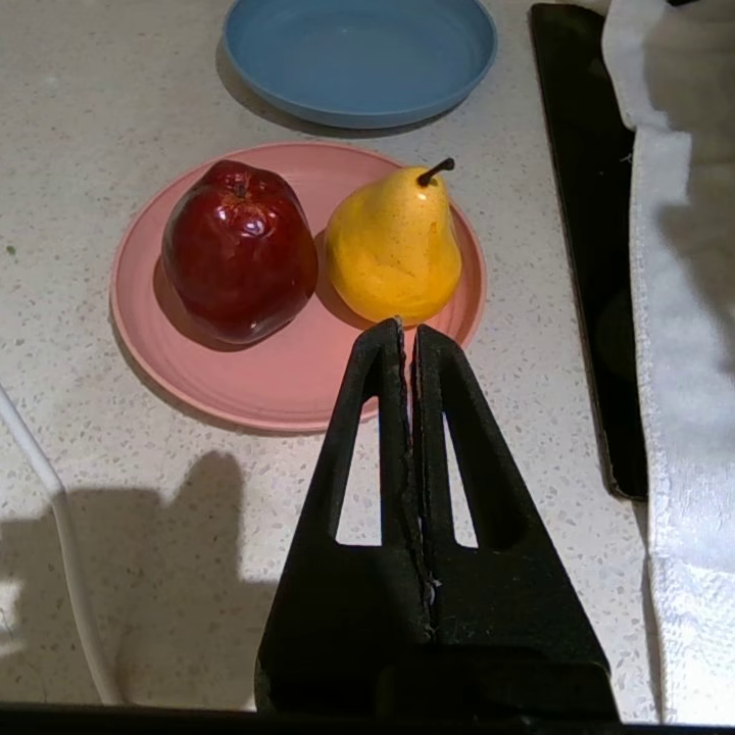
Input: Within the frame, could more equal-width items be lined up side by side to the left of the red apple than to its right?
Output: no
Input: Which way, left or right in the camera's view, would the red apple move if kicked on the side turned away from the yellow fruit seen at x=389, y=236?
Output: right
